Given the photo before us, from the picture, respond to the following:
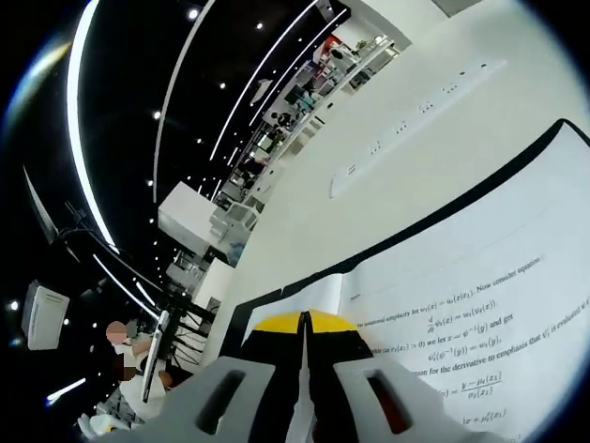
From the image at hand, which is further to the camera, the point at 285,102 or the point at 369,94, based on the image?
the point at 285,102

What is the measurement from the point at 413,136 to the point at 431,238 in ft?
0.450

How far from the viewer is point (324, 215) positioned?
9.79 inches

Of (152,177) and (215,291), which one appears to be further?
(152,177)

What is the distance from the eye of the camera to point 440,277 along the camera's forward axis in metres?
0.067

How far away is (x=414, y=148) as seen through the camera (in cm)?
15.3

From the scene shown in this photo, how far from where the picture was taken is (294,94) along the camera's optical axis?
15.070ft

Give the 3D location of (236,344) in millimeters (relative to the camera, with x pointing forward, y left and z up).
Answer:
(244, 88, -182)

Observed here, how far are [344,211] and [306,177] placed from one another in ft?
0.866

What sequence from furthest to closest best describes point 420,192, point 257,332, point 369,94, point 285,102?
point 285,102 → point 369,94 → point 420,192 → point 257,332

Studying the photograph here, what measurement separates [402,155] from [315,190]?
18.7 cm

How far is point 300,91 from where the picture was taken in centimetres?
448.9

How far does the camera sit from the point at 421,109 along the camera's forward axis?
0.173 meters

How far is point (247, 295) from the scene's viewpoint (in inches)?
13.20

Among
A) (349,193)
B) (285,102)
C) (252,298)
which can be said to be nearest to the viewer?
(349,193)

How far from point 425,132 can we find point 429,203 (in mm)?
92

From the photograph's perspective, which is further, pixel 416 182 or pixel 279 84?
pixel 279 84

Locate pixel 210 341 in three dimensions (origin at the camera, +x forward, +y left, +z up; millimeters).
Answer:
(390, 210, -291)

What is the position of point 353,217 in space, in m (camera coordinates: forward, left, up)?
(0.186, -0.056, 0.004)

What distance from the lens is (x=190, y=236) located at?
3998 mm

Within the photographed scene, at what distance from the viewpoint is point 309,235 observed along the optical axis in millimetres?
253

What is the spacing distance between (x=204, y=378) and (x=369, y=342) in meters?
0.075

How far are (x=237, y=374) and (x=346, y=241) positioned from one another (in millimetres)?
143
